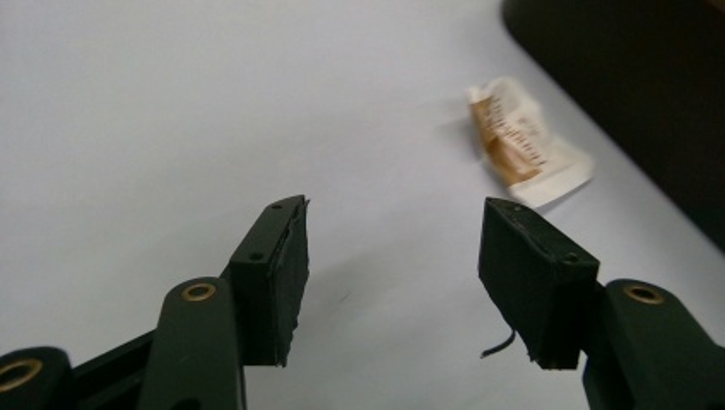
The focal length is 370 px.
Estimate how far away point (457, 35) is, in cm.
19.8
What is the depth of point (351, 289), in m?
0.129
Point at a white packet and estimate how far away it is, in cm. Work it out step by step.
Location: (542, 166)
Opposite edges: (469, 92), (567, 192)
Size in the image = sqrt((567 - 469)^2 + (192 - 92)^2) = 140 px
Physical size: about 6.0 cm
Distance = focal length * physical size / size in the image = 370 * 6.0 / 140 = 15.9 cm
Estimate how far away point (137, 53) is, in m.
0.169
